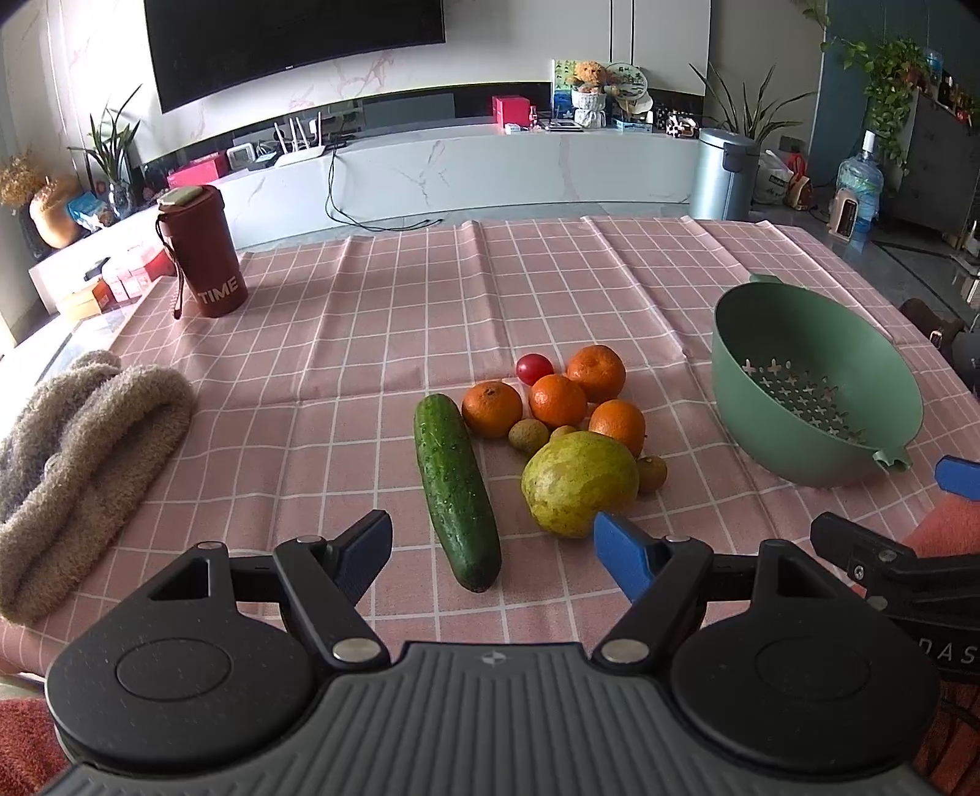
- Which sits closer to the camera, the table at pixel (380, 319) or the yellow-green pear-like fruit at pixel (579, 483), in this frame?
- The yellow-green pear-like fruit.
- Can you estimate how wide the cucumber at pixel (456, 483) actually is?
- 37 mm.
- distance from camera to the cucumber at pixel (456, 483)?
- 267 mm.
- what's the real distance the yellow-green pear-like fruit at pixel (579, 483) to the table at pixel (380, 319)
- 296 mm.
